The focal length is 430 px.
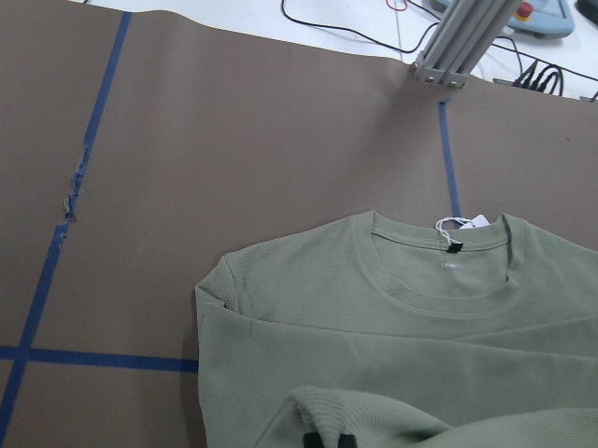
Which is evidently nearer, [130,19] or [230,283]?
[230,283]

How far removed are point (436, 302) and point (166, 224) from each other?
27.6cm

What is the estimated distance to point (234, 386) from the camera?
0.359m

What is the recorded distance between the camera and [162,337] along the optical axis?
1.215ft

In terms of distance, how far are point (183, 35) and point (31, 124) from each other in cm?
20.4

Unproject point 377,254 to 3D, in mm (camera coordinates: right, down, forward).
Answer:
(81, 29, 447)

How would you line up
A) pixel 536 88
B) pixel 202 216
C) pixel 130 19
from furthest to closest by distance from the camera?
pixel 536 88 > pixel 130 19 > pixel 202 216

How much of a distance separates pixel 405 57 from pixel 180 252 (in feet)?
1.811

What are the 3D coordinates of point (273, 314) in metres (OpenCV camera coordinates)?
(-0.024, 0.080, 0.396)

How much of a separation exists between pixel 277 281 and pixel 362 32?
53.6 cm

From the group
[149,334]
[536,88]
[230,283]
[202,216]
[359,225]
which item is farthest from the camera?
[536,88]

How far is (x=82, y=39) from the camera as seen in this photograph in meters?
0.492

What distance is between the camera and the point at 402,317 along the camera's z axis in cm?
42.0

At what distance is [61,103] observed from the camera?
45.0 centimetres

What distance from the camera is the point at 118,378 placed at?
34.9 centimetres

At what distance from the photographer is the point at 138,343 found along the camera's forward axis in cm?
36.4

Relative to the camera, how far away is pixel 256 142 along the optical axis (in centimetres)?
47.8

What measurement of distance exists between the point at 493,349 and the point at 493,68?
22.16 inches

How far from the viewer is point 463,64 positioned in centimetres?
54.1

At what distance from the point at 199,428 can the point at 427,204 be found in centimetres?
32.3

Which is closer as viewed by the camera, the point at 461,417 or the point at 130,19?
the point at 461,417

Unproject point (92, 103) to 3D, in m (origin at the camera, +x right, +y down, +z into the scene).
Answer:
(-0.219, -0.130, 0.458)

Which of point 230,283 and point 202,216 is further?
point 202,216
